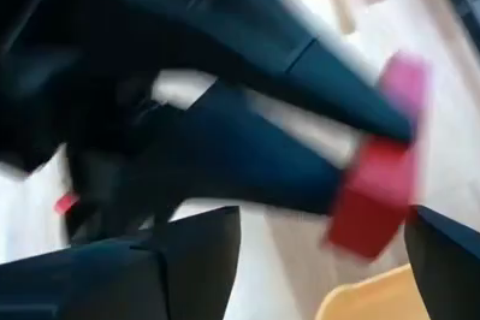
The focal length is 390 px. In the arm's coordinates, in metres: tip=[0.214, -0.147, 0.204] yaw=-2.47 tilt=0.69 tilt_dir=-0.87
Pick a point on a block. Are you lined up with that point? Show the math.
Block: pixel (369, 200)
Spot straight below the gripper: (322, 224)
Error right in the picture: about 0.010 m
Error up in the picture: about 0.003 m
Picture right, in the arm's axes = (cos(yaw), sin(yaw)) = (cos(-2.47), sin(-2.47)) = (-0.783, -0.622)
Picture up, in the arm's axes = (-sin(yaw), cos(yaw)) = (0.622, -0.783)
Move = error right * picture right + error up * picture up = 0.010 * (-0.783, -0.622) + 0.003 * (0.622, -0.783) = (-0.006, -0.009) m
Goal = tip + move = (0.214, -0.147) + (-0.006, -0.009) = (0.208, -0.156) m
Length of the move = sqrt((-0.006)^2 + (-0.009)^2) = 0.011 m
Lined up (within 0.02 m)? 0.011 < 0.02, so yes
